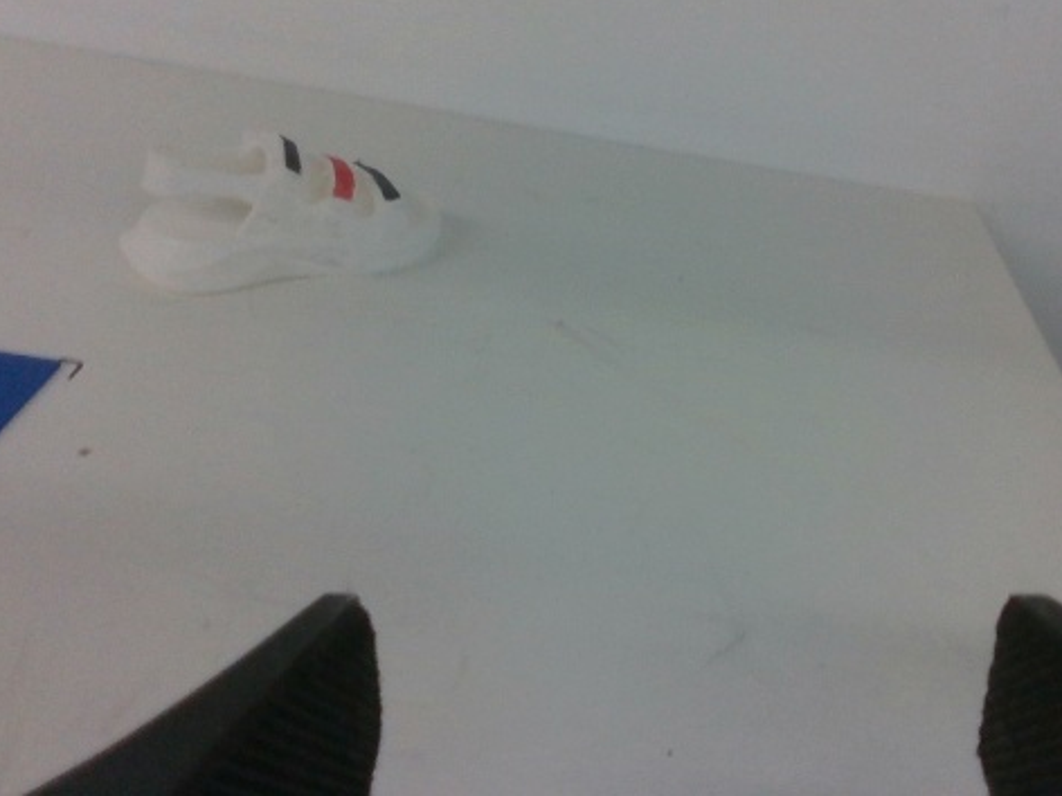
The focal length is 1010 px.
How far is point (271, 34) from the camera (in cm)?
60.2
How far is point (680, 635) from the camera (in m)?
0.29
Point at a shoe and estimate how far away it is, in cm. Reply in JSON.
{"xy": [275, 212], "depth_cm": 40.9}
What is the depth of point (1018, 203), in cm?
63.6
